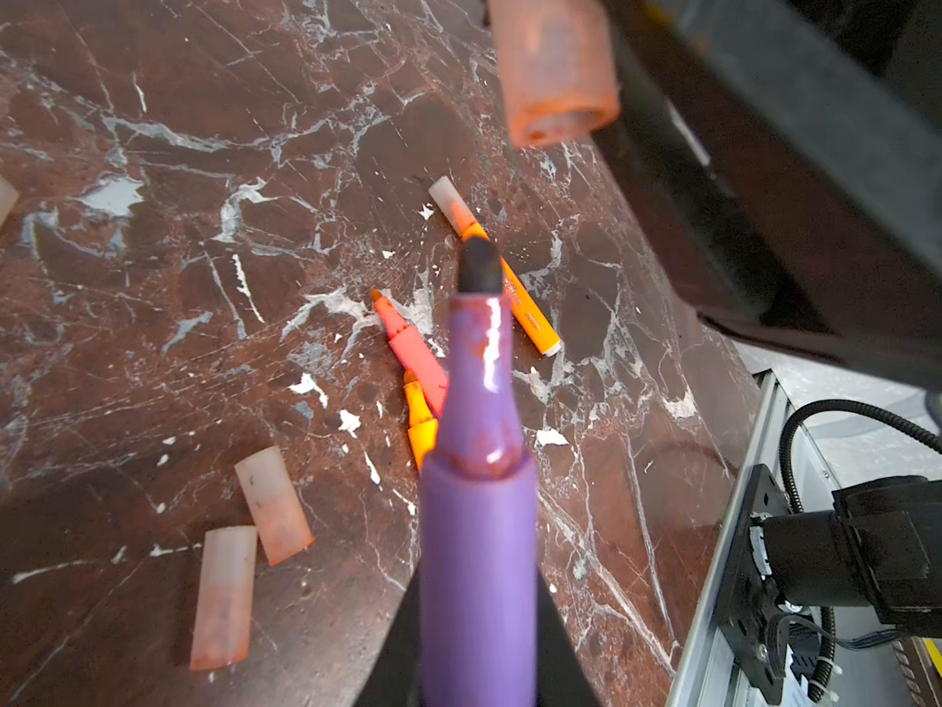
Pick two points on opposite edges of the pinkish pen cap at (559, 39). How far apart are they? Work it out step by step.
Physical size ≈ 1.5 cm
Edges: (496, 51), (610, 30)
Size in pixels = √((610 − 496)² + (51 − 30)²) = 116 px
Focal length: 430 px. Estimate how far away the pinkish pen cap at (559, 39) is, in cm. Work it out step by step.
Depth = focal length × physical size / size in pixels = 430 × 1.5 / 116 = 5.6 cm
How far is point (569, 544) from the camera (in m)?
0.25
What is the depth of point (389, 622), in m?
0.07
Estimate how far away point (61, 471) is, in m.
0.13
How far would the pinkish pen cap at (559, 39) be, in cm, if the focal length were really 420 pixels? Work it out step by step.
Depth = focal length × physical size / size in pixels = 420 × 1.5 / 116 = 5.4 cm
